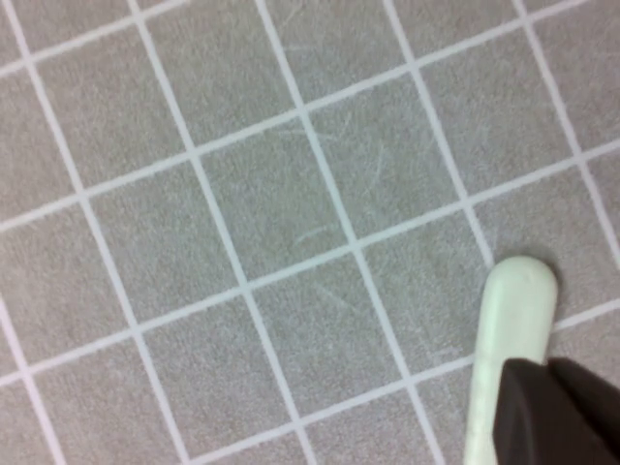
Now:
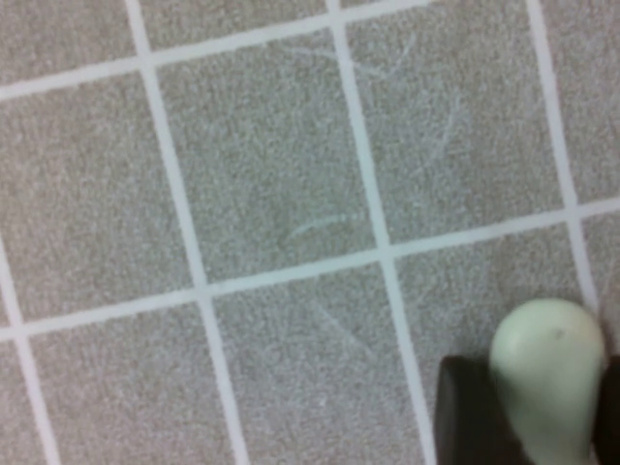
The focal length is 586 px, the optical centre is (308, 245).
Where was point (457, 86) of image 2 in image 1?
[380, 138]
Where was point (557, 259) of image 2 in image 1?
[462, 232]
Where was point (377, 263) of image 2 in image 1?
[350, 252]
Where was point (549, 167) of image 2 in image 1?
[446, 177]
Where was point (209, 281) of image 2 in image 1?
[248, 280]
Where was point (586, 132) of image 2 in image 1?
[465, 152]
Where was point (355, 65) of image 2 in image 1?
[317, 135]
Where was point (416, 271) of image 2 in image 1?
[375, 254]
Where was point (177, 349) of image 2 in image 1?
[235, 326]
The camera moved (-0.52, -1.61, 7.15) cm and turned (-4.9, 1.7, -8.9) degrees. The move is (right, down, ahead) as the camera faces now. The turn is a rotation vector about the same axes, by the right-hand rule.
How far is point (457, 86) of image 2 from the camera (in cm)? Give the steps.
Same point in image 1: (380, 138)
Lens distortion: small
Without the rotation = (380, 138) rotated by (4.9, -1.7, 8.9) degrees = (383, 97)
Shift in x = 383 - 457 = -74 px
Pixels from centre = 383 - 308 = 75 px
Depth = (focal length * move right - pixels from centre * move ahead) / shift = (586 * (-0.52) - 75 * 7.15) / (-74) = (-304.72 - 536.25) / (-74) = -840.97 / (-74) = 11.4 cm
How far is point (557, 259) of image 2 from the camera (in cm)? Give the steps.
Same point in image 1: (462, 232)
Lens distortion: small
Without the rotation = (462, 232) rotated by (4.9, -1.7, 8.9) degrees = (448, 205)
Shift in x = 448 - 557 = -109 px
Pixels from centre = 448 - 308 = 140 px
Depth = (focal length * move right - pixels from centre * move ahead) / shift = (586 * (-0.52) - 140 * 7.15) / (-109) = (-304.72 - 1001) / (-109) = -1305.72 / (-109) = 12.0 cm
